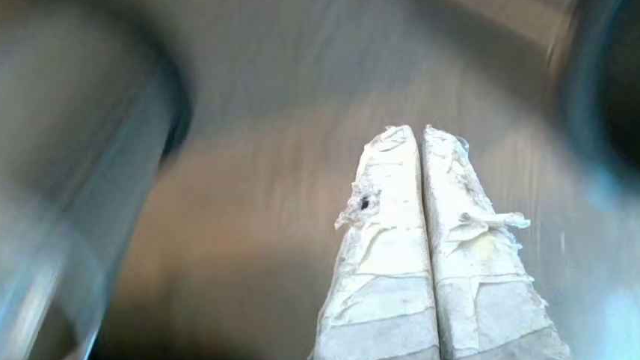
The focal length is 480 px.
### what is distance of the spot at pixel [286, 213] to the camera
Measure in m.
Around 0.607 m.

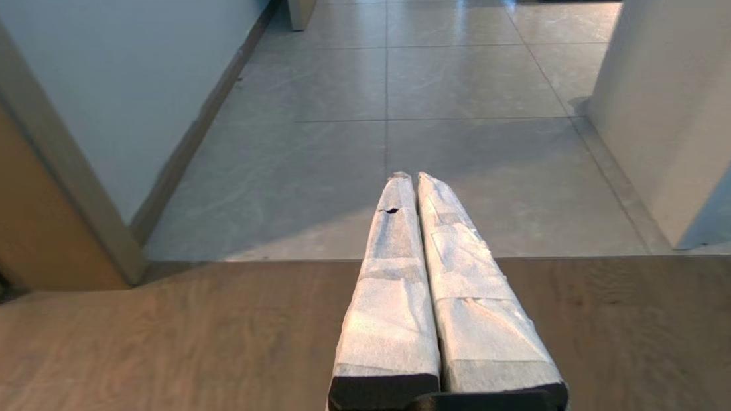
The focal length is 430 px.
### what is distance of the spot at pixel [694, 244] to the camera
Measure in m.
Around 0.964 m.

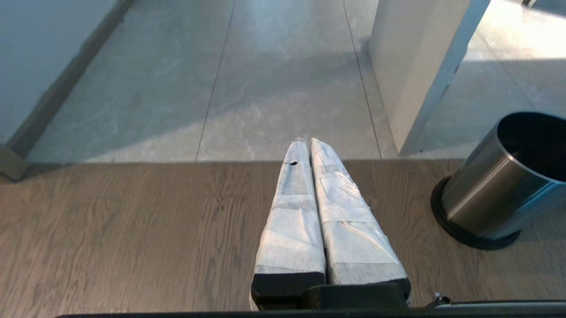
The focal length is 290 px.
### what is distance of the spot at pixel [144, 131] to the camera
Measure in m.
Around 1.033 m.

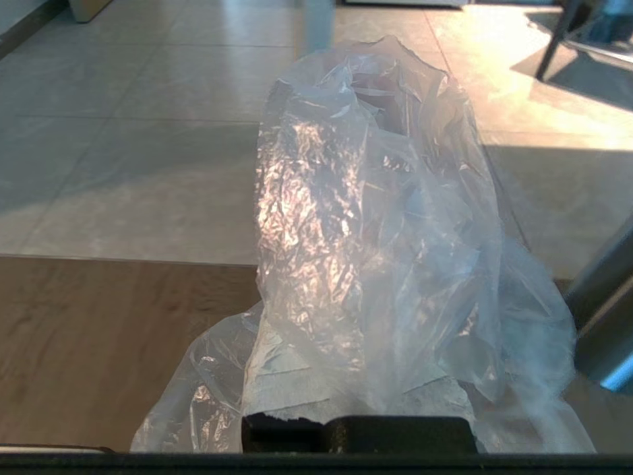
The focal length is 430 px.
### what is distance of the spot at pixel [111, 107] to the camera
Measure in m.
Around 1.432 m.

